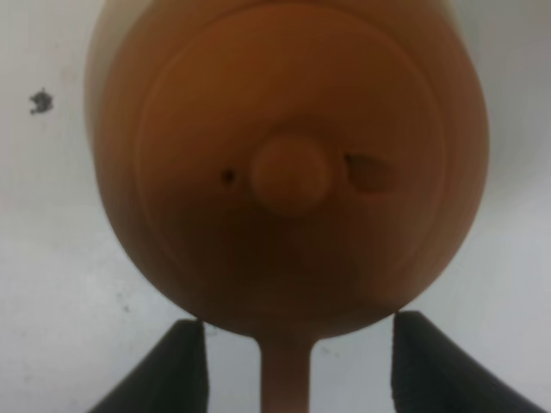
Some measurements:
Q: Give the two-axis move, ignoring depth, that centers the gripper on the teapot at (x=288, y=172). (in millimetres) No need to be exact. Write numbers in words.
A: left by two millimetres, up by forty-five millimetres
